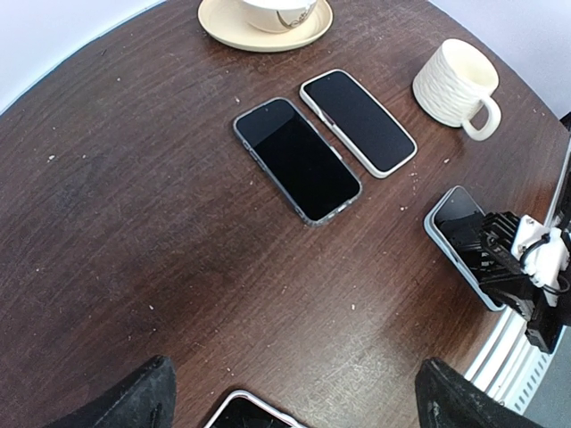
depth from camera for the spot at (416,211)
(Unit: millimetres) 320 mm
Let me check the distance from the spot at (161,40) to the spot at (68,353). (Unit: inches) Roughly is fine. 17 in
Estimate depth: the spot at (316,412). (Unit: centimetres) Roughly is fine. 25 cm
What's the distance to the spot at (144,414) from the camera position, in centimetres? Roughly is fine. 7 cm
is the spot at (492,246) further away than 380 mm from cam no
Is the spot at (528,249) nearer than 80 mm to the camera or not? no
